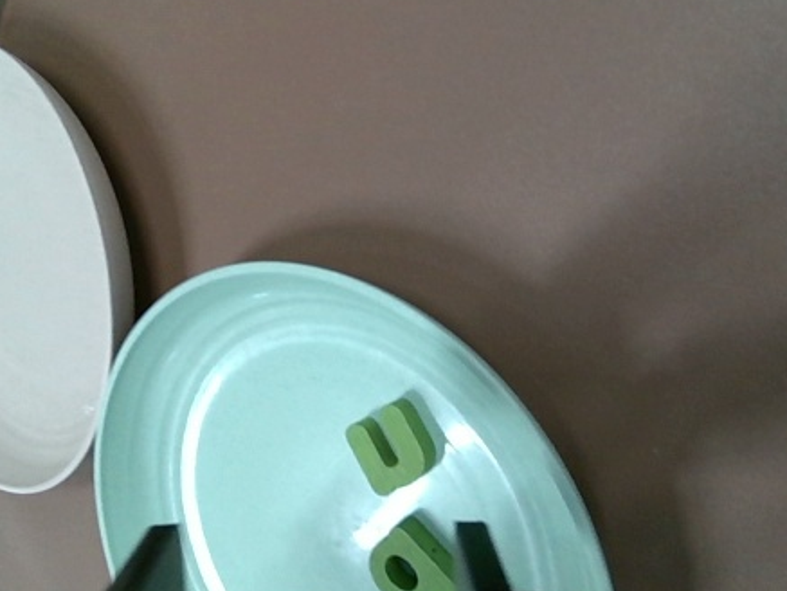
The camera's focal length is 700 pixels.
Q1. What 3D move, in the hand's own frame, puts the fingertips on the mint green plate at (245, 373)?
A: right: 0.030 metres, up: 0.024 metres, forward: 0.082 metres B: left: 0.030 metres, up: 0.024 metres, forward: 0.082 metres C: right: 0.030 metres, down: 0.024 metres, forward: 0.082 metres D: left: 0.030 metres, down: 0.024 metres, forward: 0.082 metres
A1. B: left: 0.030 metres, up: 0.024 metres, forward: 0.082 metres

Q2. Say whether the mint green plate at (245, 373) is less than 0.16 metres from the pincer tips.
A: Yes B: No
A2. A: Yes

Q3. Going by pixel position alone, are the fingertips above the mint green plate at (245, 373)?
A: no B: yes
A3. A: no

